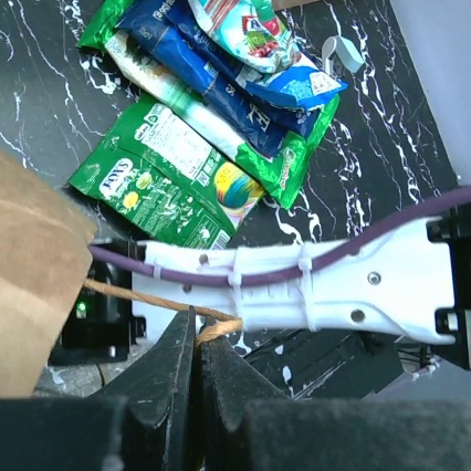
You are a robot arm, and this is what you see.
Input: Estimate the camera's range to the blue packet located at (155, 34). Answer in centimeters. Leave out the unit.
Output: 41.6
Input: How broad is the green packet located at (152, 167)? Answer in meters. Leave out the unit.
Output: 0.160
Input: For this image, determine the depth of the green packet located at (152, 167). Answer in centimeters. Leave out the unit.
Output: 41.8
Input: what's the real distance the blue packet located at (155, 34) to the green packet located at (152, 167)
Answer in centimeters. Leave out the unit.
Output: 12.9
